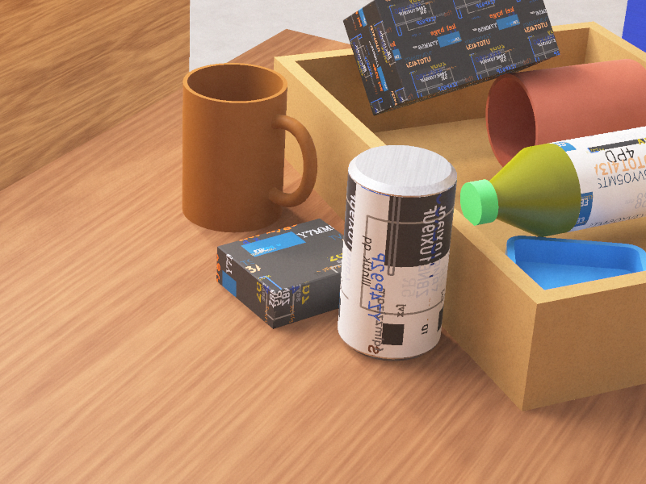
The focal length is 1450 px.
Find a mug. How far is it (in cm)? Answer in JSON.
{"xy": [239, 148], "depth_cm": 101.6}
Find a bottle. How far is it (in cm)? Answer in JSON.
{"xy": [565, 185], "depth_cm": 98.5}
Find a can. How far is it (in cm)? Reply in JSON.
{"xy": [396, 251], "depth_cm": 86.7}
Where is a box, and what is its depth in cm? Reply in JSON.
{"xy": [285, 272], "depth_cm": 94.4}
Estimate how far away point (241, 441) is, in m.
0.828
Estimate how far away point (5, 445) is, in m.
0.813
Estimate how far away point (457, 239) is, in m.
0.911
